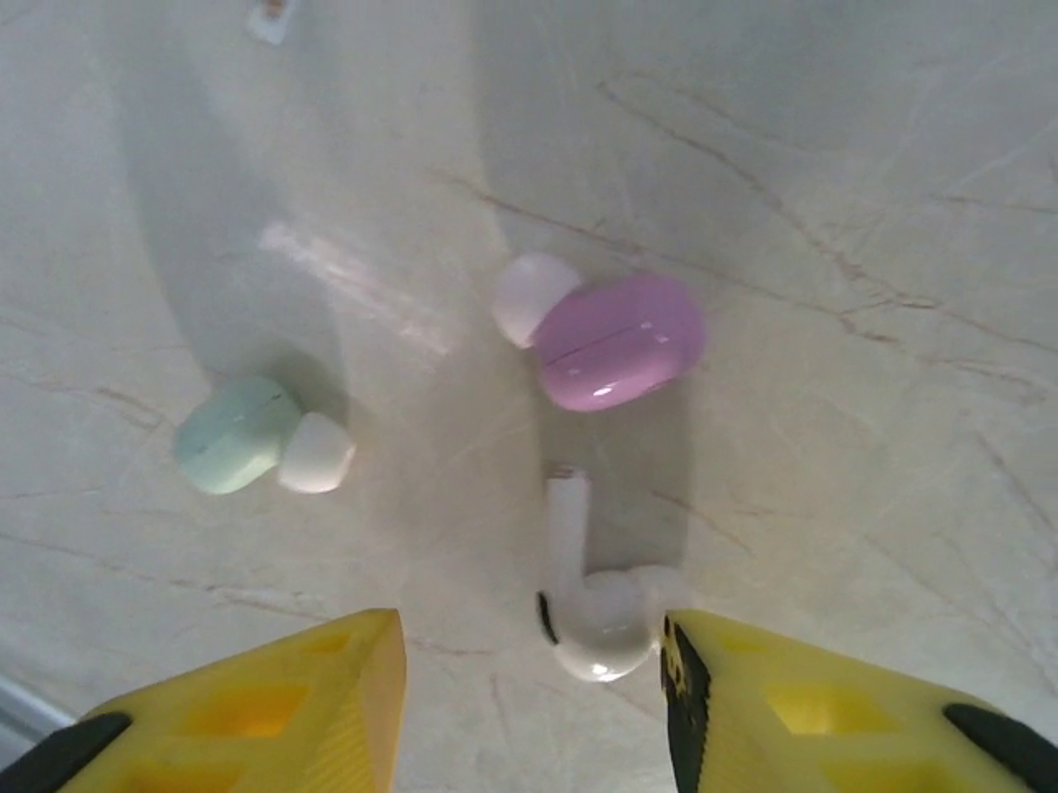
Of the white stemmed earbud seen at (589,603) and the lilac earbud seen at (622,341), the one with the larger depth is the white stemmed earbud.
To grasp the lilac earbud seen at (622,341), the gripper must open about 1.6 cm.
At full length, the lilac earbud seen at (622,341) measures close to 2.6 cm.
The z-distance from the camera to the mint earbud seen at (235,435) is 9.6 cm.
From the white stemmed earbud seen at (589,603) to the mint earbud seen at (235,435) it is 6.0 cm.
